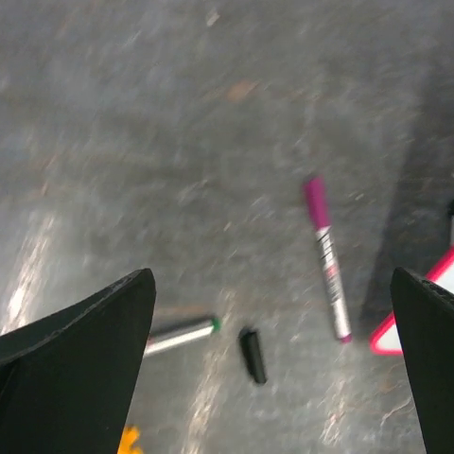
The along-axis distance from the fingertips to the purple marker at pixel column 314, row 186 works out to 156 mm.
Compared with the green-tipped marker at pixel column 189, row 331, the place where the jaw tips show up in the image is higher.
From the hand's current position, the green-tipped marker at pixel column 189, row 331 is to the left.
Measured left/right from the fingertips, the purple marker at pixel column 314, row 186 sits 32 mm right.
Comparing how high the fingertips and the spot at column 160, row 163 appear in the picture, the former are lower.
